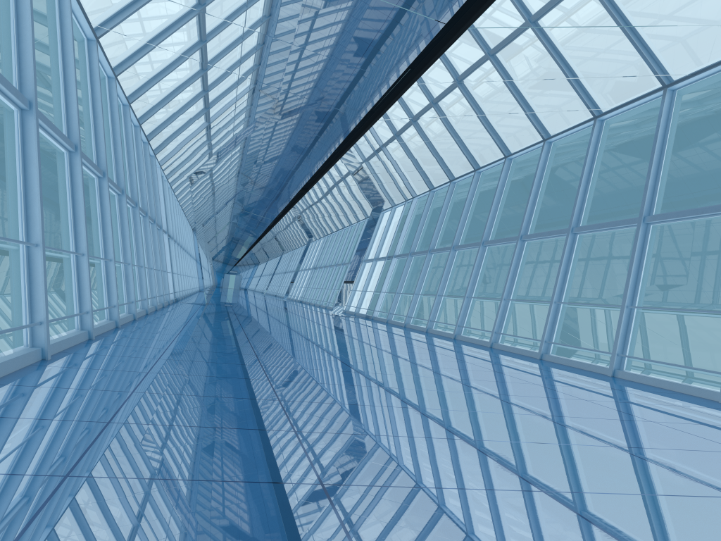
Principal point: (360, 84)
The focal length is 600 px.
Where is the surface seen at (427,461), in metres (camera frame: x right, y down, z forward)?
(0.34, 1.90, 3.00)

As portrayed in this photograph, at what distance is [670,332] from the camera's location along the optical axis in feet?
125

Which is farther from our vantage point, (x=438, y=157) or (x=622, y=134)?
(x=622, y=134)

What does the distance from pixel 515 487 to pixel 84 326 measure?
5974 mm

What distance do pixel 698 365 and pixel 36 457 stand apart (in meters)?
45.3

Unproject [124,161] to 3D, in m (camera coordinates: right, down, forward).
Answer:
(-9.06, 2.96, 22.94)

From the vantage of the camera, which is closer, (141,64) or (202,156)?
(141,64)

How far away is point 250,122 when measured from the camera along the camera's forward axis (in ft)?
40.3

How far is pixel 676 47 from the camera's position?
7.89 m

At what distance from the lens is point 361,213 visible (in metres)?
27.5

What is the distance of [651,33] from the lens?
7216mm

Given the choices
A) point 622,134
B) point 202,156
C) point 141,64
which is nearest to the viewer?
point 141,64

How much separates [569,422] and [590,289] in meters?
35.3

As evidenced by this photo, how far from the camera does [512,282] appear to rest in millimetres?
12486

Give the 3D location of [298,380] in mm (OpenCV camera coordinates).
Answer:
(-553, 2625, 5288)

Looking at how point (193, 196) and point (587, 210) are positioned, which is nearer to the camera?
point (193, 196)

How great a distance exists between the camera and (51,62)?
2747cm

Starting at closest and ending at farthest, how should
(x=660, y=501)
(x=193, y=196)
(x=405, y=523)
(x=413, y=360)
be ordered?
(x=405, y=523) → (x=660, y=501) → (x=413, y=360) → (x=193, y=196)

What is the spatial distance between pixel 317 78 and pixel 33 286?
183 inches

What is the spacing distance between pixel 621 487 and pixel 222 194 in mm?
21588

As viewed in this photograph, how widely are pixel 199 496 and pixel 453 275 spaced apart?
108 feet

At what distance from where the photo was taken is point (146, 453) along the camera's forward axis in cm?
271

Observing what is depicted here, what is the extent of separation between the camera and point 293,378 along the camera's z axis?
5.39m
